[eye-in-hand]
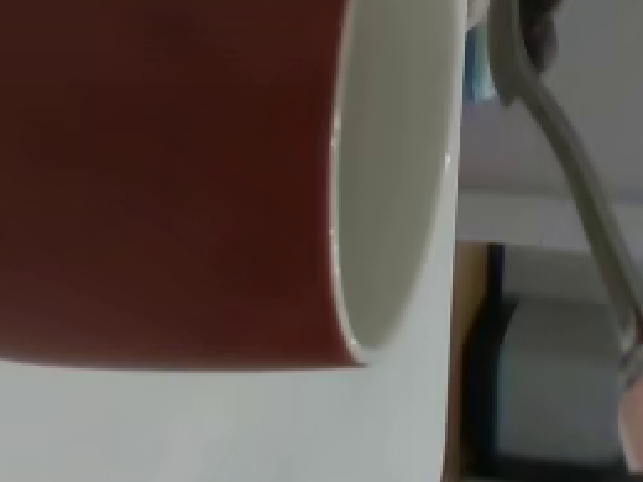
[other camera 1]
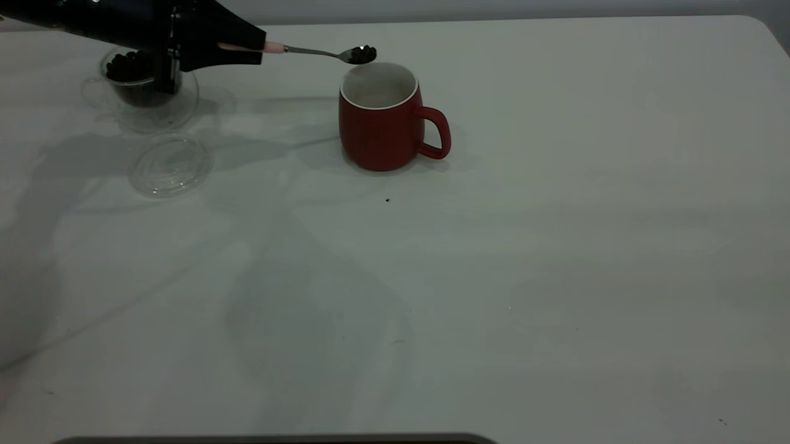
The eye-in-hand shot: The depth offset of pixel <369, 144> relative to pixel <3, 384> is -6.0cm.
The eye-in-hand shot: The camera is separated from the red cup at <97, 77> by 19.4cm.
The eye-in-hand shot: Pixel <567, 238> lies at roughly 157.6cm from the camera.
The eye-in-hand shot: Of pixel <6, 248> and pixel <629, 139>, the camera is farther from pixel <629, 139>.
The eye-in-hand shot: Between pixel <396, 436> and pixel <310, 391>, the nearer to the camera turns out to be pixel <310, 391>.
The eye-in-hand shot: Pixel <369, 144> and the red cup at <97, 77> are 6.1cm apart.
